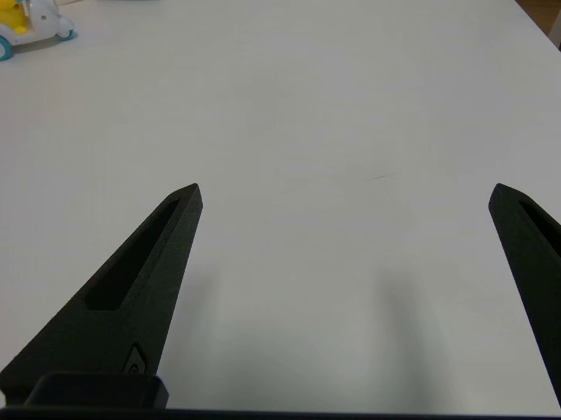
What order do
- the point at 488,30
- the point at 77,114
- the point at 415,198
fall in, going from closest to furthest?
the point at 415,198 < the point at 77,114 < the point at 488,30

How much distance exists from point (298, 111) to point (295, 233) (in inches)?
5.23

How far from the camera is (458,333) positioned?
161 mm

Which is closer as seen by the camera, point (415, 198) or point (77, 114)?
point (415, 198)

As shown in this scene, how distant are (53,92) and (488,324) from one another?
0.377m

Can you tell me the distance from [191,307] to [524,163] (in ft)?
0.738

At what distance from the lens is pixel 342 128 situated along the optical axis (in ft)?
0.924

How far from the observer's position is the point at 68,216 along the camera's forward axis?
0.229m

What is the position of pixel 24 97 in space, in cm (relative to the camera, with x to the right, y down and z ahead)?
(-21.8, -9.7, 33.9)

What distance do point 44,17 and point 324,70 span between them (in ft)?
0.904

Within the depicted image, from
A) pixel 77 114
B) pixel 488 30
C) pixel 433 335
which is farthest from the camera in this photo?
pixel 488 30

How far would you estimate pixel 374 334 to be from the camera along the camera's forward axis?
16.4 cm

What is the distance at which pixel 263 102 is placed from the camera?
1.035 ft

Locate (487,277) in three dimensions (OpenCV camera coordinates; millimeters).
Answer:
(104, 34, 181)

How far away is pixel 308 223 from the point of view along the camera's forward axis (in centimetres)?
21.4

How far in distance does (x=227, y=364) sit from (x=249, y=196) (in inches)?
4.06

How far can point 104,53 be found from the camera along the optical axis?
405mm

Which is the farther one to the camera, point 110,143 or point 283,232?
point 110,143

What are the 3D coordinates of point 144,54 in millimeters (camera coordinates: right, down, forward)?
(-139, -160, 400)

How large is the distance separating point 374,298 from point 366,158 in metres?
0.109

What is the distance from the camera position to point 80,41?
1.416 feet

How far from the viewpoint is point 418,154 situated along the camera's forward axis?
255 mm

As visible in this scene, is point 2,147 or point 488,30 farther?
point 488,30
